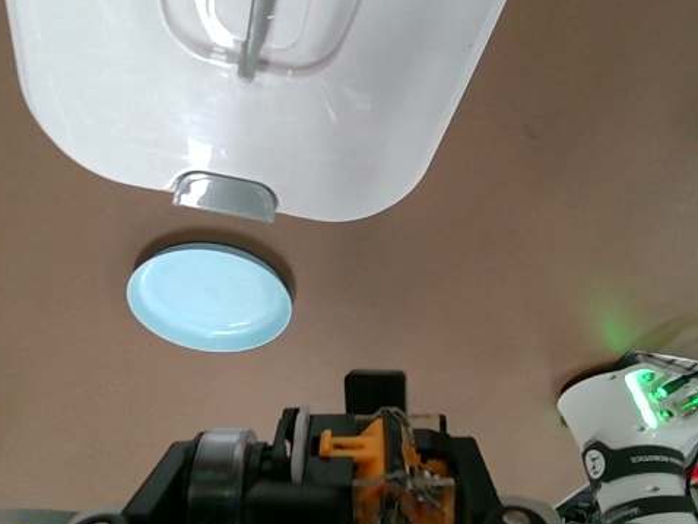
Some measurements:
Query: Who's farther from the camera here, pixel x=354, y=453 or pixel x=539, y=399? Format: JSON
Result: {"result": "pixel x=539, y=399"}
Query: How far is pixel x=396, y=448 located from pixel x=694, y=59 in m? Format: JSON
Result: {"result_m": 0.48}
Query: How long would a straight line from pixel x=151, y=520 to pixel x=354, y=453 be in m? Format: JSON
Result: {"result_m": 0.05}
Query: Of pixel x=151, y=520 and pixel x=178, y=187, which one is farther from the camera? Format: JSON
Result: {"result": "pixel x=178, y=187"}
